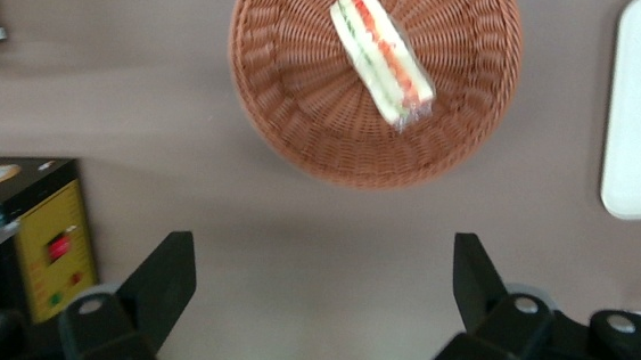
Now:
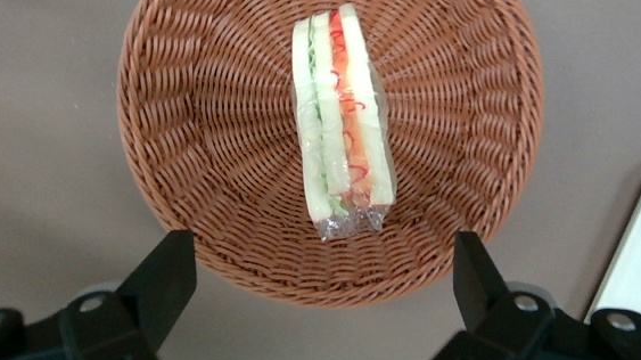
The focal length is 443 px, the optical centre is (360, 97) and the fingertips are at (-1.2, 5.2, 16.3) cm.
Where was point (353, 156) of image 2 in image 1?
[400, 77]
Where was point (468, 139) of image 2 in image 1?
[475, 39]
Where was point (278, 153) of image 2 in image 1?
[352, 96]
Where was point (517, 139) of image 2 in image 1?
[505, 26]
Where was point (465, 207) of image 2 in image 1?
[488, 85]
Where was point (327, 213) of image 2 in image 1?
[396, 115]
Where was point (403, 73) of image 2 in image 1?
[413, 12]
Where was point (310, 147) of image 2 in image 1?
[371, 82]
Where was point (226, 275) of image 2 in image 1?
[350, 186]
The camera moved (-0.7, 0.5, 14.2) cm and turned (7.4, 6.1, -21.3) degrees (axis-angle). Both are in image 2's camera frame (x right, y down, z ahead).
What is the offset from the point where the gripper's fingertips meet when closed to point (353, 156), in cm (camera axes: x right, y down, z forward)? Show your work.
Match in image 1: (400, 77)
Lens distortion: small
Without the rotation = (400, 77) rotated by (-7.4, -6.1, 21.3) degrees = (348, 140)
Shift in y = 140 − 156 = -16 px
Pixels from centre = 140 − 97 = 43 px
Depth = (focal length × move down − pixels from centre × move ahead) / shift = (443 × 0.5 − 43 × 14.2) / (-16) = (221.5 − 610.6) / (-16) = -389.1 / (-16) = 24.3 cm
Right of the camera = (x − centre x) × depth / focal length = (353 − 360) × 24.3 / 443 = -0.4 cm
Down from the camera = (y − centre y) × depth / focal length = (156 − 97) × 24.3 / 443 = 3.2 cm
From the fingertips = (right, down, depth) − fingertips = (-0.4, 3.2, 24.3) − (-1.2, 5.2, 16.3) = (0.8, -2.0, 8.0) cm
Between the fingers? no
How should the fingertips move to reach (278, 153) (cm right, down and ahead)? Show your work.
Match in image 1: (352, 96)
Lens distortion: small, but the shift is too small to rely on once the turn is undone
Depth by eye ≈ 35.2 cm
Right of the camera = (x − centre x) × depth / focal length = (278 − 360) × 35.2 / 443 = -6.5 cm
Down from the camera = (y − centre y) × depth / focal length = (153 − 97) × 35.2 / 443 = 4.4 cm
From the fingertips = (right, down, depth) − fingertips = (-6.5, 4.4, 35.2) − (-1.2, 5.2, 16.3) = (-5.3, -0.8, 18.9) cm
Between the fingers? no
